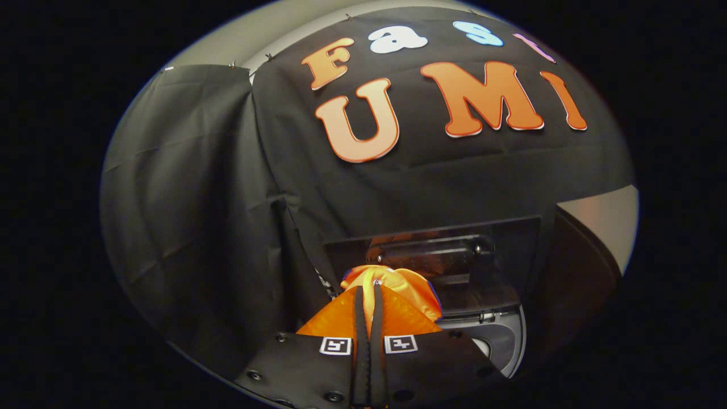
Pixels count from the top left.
(1) Report the depth value at the black cloth at column 431, row 182. Give it in millimetres. Roughly is fine. Tell me briefly.
Solution: It's roughly 604 mm from the lens.
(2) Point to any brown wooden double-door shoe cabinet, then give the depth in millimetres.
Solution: I can't tell, because I don't see any brown wooden double-door shoe cabinet.
